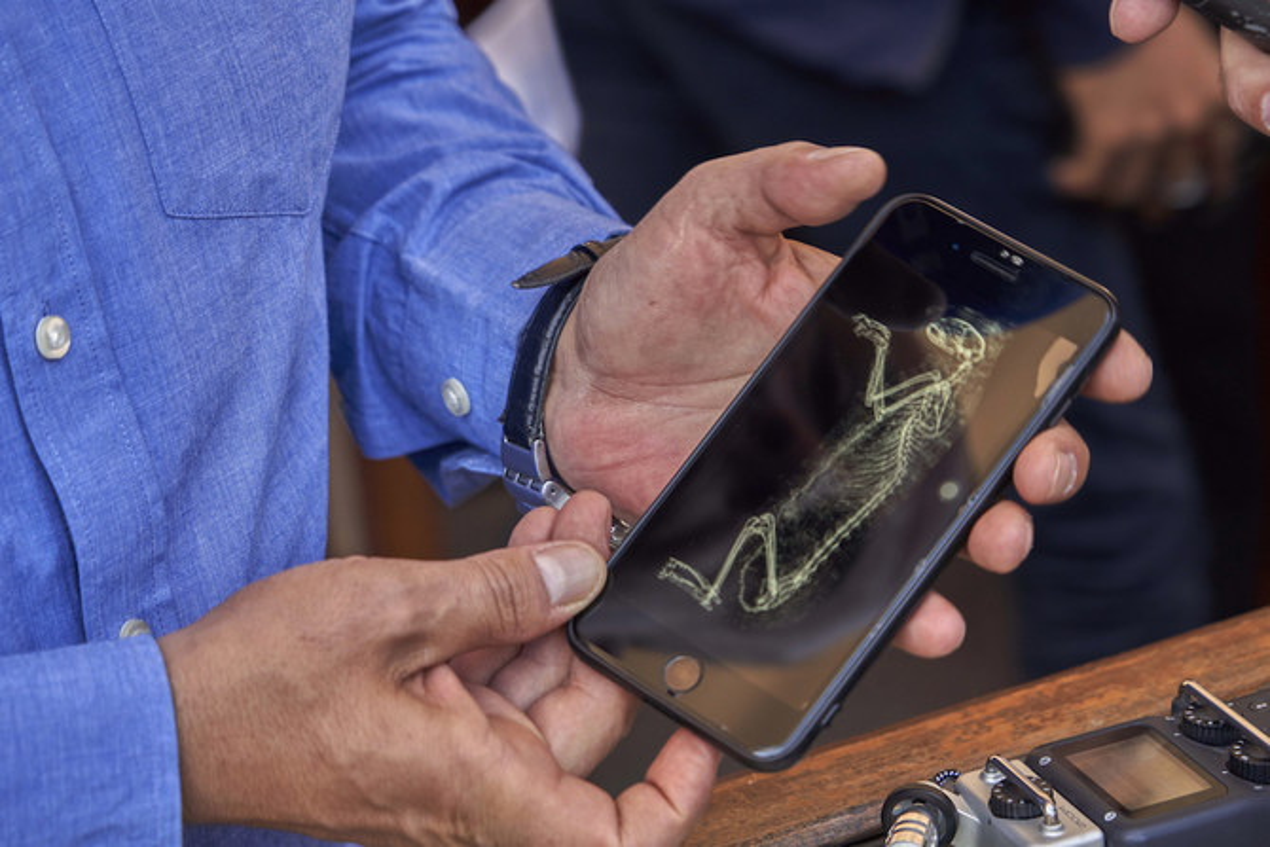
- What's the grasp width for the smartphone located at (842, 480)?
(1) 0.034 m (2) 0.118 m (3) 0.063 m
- 3
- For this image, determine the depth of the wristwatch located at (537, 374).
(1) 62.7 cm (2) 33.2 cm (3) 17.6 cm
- 1
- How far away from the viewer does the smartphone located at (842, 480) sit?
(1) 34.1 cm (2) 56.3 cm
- 2
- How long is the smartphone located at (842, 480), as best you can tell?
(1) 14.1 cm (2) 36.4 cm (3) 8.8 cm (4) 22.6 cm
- 1
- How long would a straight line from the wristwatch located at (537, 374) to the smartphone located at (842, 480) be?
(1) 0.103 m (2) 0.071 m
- 1
